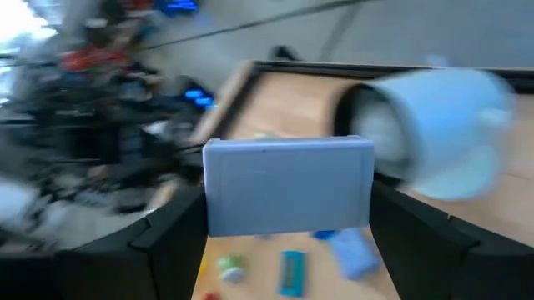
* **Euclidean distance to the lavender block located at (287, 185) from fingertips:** 1.3 centimeters
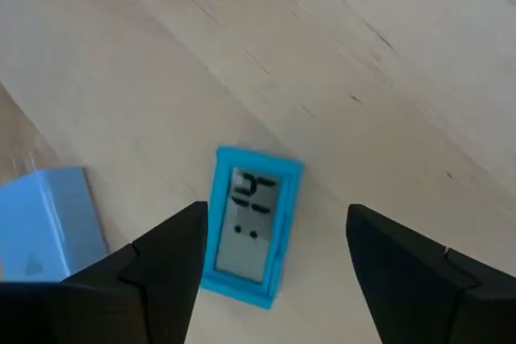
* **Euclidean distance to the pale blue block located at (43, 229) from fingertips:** 11.7 centimeters
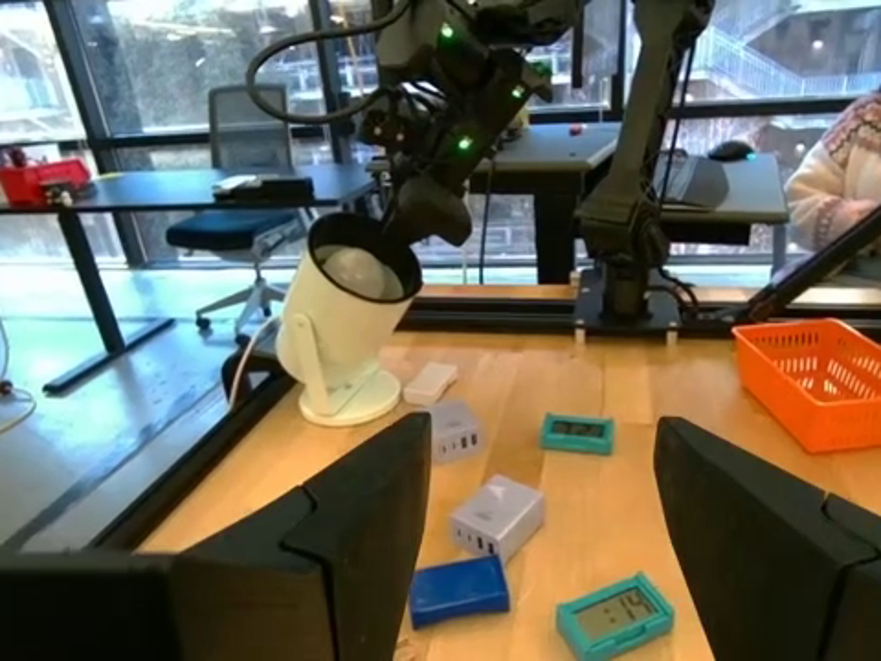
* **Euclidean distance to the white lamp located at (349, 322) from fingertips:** 42.4 centimeters
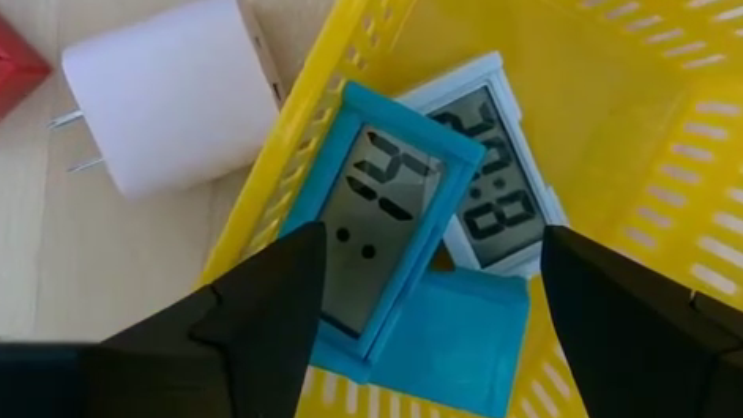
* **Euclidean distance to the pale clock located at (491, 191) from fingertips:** 3.5 centimeters
